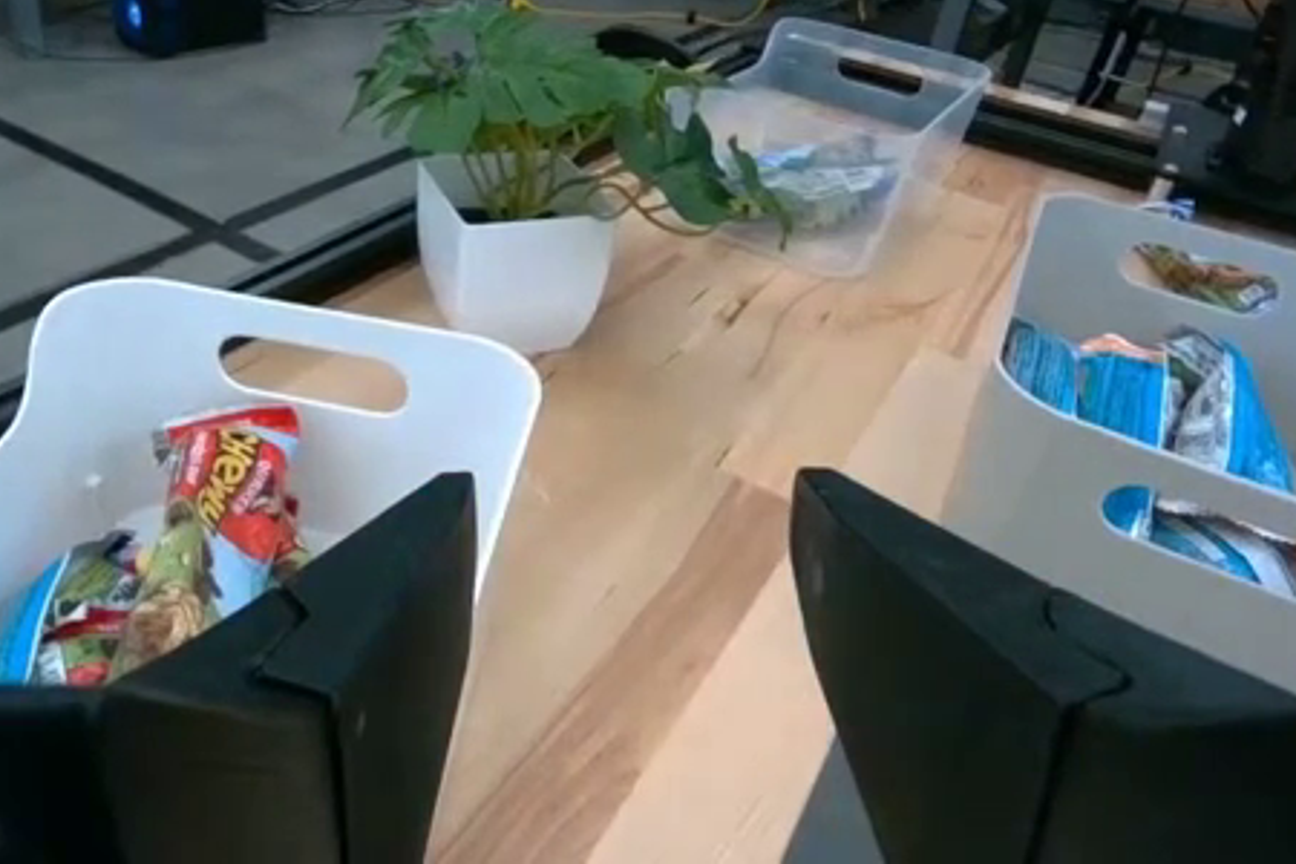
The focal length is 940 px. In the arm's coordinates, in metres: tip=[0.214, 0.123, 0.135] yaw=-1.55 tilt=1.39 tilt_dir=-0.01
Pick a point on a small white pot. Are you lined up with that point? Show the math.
Small white pot: at (514, 269)
Going straight down, the gripper lands: below the picture
Offset right in the picture ≈ -0.016 m
Offset up in the picture ≈ 0.249 m
Picture right, in the arm's axes = (cos(yaw), sin(yaw)) = (cos(-1.55), sin(-1.55)) = (0.021, -1.000)
Picture up, in the arm's axes = (-sin(yaw), cos(yaw)) = (1.000, 0.021)
Move = offset right · picture right + offset up · picture up = -0.016 · (0.021, -1.000) + 0.249 · (1.000, 0.021) = (0.249, 0.021) m
Goal = tip + move = (0.214, 0.123) + (0.249, 0.021) = (0.463, 0.144) m
Distance to move = √(0.249² + 0.021²) = 0.250 m
Lined up (within 0.02 m)? 0.250 ≥ 0.02, so no
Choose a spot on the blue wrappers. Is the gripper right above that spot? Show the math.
Blue wrappers: at (1156, 407)
Going straight down, the gripper lands: below the picture
Offset right in the picture ≈ 0.215 m
Offset up in the picture ≈ 0.189 m
Picture right, in the arm's axes = (cos(yaw), sin(yaw)) = (cos(-1.55), sin(-1.55)) = (0.021, -1.000)
Picture up, in the arm's axes = (-sin(yaw), cos(yaw)) = (1.000, 0.021)
Move = offset right · picture right + offset up · picture up = 0.215 · (0.021, -1.000) + 0.189 · (1.000, 0.021) = (0.194, -0.211) m
Goal = tip + move = (0.214, 0.123) + (0.194, -0.211) = (0.408, -0.088) m
Distance to move = √(0.194² + (-0.211)²) = 0.287 m
Lined up (within 0.02 m)? 0.287 ≥ 0.02, so no
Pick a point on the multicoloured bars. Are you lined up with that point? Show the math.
Multicoloured bars: at (180, 551)
Going straight down, the gripper lands: below the picture
Offset right in the picture ≈ -0.090 m
Offset up in the picture ≈ 0.084 m
Picture right, in the arm's axes = (cos(yaw), sin(yaw)) = (cos(-1.55), sin(-1.55)) = (0.021, -1.000)
Picture up, in the arm's axes = (-sin(yaw), cos(yaw)) = (1.000, 0.021)
Move = offset right · picture right + offset up · picture up = -0.090 · (0.021, -1.000) + 0.084 · (1.000, 0.021) = (0.082, 0.092) m
Goal = tip + move = (0.214, 0.123) + (0.082, 0.092) = (0.296, 0.215) m
Distance to move = √(0.082² + 0.092²) = 0.123 m
Lined up (within 0.02 m)? 0.123 ≥ 0.02, so no
